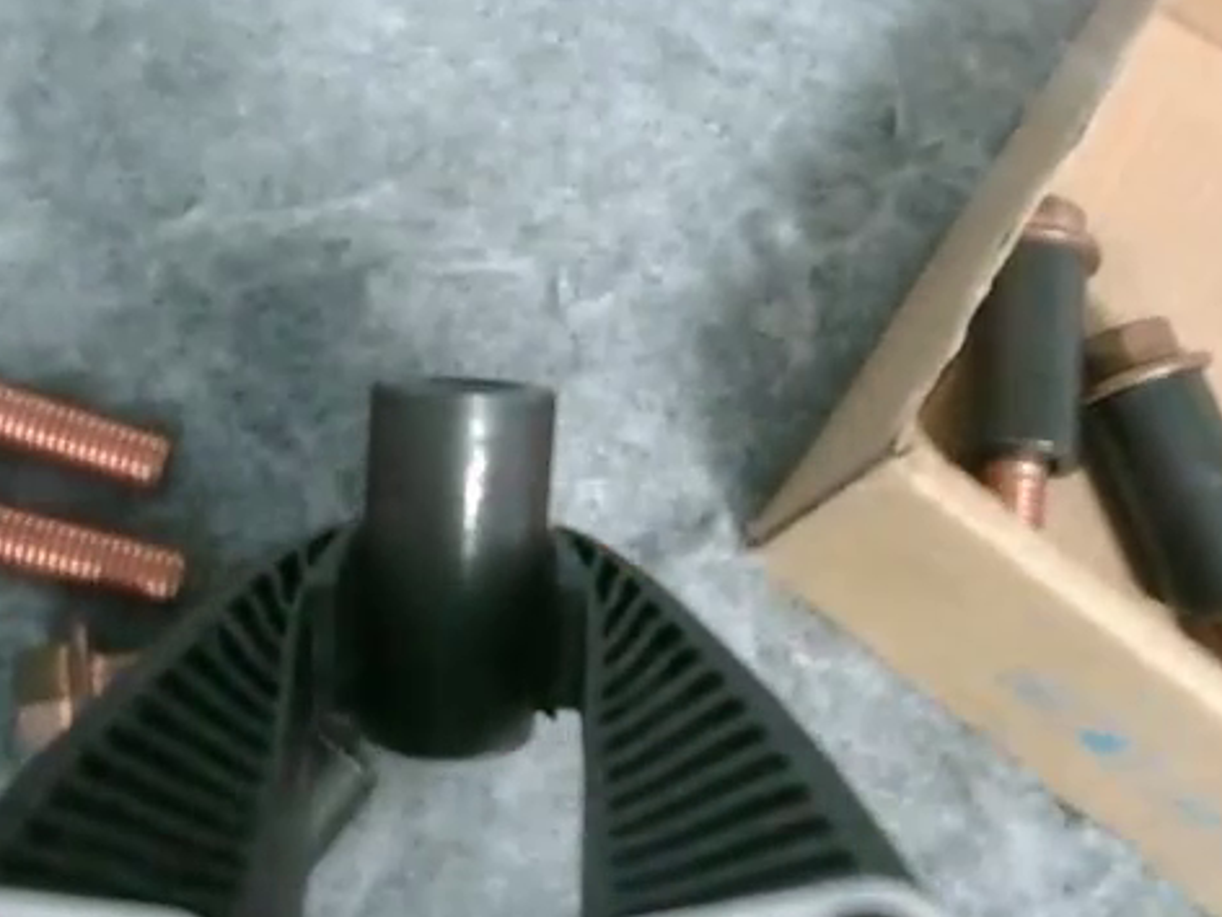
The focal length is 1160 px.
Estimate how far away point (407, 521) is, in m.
0.12
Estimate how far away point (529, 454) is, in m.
0.12
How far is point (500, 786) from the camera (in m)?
0.16
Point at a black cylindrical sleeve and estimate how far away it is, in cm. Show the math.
Location: (462, 493)
Opposite edges: (345, 567), (555, 567)
Apparent size = 555 - 345 = 210 px
True size ≈ 2.2 cm
Depth = focal length * true size / apparent size = 1160 * 2.2 / 210 = 12.2 cm
